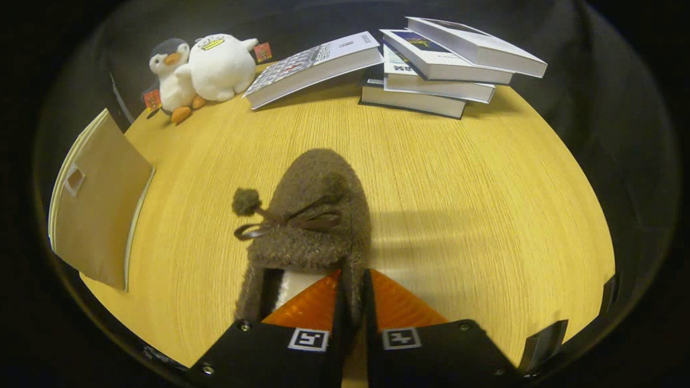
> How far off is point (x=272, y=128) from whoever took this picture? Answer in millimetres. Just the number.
310
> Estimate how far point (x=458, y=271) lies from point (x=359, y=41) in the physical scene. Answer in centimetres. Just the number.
40.3
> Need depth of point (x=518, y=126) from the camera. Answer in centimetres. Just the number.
26.8
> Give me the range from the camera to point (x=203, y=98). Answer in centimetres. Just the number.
37.3
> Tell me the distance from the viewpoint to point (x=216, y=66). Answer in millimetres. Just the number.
314
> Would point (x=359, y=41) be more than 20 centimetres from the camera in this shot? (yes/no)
yes
